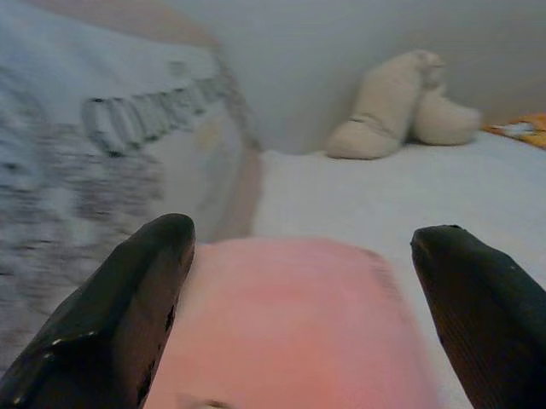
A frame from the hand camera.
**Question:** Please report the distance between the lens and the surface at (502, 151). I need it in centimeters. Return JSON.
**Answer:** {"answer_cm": 92.5}

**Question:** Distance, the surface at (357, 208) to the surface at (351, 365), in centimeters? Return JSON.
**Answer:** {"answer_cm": 53.9}

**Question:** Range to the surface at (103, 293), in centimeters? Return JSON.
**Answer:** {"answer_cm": 6.3}

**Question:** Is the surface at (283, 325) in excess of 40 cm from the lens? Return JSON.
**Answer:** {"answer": false}

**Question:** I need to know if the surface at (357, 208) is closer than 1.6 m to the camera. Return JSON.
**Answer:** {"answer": true}

